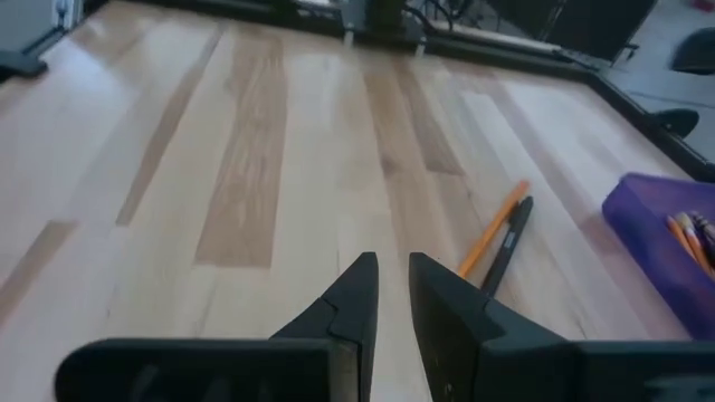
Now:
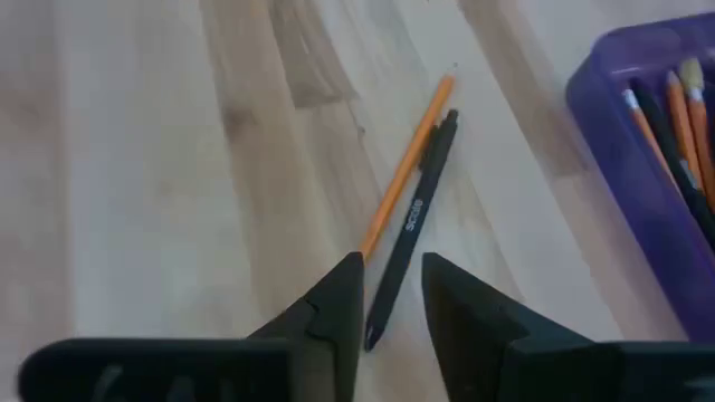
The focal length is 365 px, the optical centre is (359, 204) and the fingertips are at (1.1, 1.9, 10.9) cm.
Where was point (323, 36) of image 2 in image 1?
[444, 142]
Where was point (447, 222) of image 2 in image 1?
[531, 260]
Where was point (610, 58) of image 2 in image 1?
[633, 191]
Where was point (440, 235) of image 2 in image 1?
[525, 264]
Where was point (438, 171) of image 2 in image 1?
[523, 225]
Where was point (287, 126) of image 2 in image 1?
[422, 177]
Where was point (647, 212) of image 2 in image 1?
[671, 280]
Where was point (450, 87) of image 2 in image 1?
[526, 185]
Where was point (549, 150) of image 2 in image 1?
[595, 240]
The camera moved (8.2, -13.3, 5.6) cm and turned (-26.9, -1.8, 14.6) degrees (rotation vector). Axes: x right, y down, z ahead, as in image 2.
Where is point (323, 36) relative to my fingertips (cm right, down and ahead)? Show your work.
Match in image 1: (444, 142)
Lens distortion: small
Corrected for the turn = (444, 142) rotated by (26.9, 1.8, -14.6) degrees = (430, -95)
Shift in y = -95 - 36 = -131 px
Pixels from centre = -95 - 204 = -299 px
Depth = (focal length * move down - pixels from centre * move ahead) / shift = (365 * (-13.3) - (-299) * 5.6) / (-131) = (-4854.5 - (-1674.4)) / (-131) = -3180.1 / (-131) = 24.3 cm
Right of the camera = (x - centre x) * depth / focal length = (323 - 359) * 24.3 / 365 = -2.4 cm
Down from the camera = (y - centre y) * depth / focal length = (36 - 204) * 24.3 / 365 = -11.2 cm
From the fingertips = (right, down, depth) - fingertips = (-2.4, -11.2, 24.3) - (1.1, 1.9, 10.9) = (-3.5, -13.1, 13.4) cm
Between the fingers? no
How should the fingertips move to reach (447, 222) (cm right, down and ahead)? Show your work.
Match in image 1: (531, 260)
Lens distortion: small
Corrected for the turn = (531, 260) rotated by (26.9, 1.8, -14.6) degrees = (544, 33)
Shift in y = 33 - 222 = -189 px
Pixels from centre = 33 - 204 = -171 px
Depth = (focal length * move down - pixels from centre * move ahead) / shift = (365 * (-13.3) - (-171) * 5.6) / (-189) = (-4854.5 - (-957.6)) / (-189) = -3896.9 / (-189) = 20.6 cm
Right of the camera = (x - centre x) * depth / focal length = (447 - 359) * 20.6 / 365 = 5.0 cm
Down from the camera = (y - centre y) * depth / focal length = (222 - 204) * 20.6 / 365 = 1.0 cm
From the fingertips = (right, down, depth) - fingertips = (5.0, 1.0, 20.6) - (1.1, 1.9, 10.9) = (3.9, -0.9, 9.7) cm
Between the fingers? no
